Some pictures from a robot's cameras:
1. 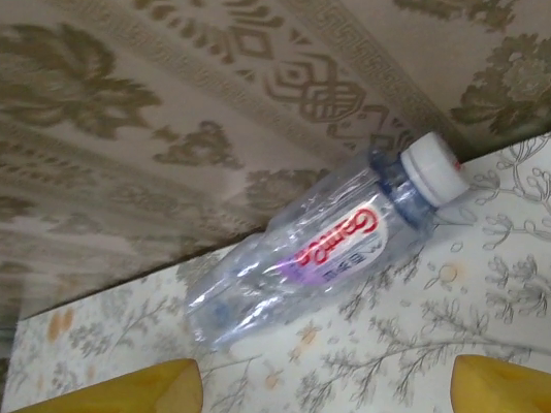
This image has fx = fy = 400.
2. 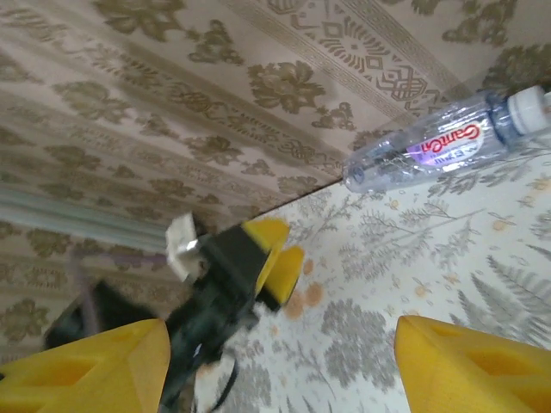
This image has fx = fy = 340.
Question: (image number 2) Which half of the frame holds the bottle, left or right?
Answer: Right

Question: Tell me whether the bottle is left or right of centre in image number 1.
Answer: Right

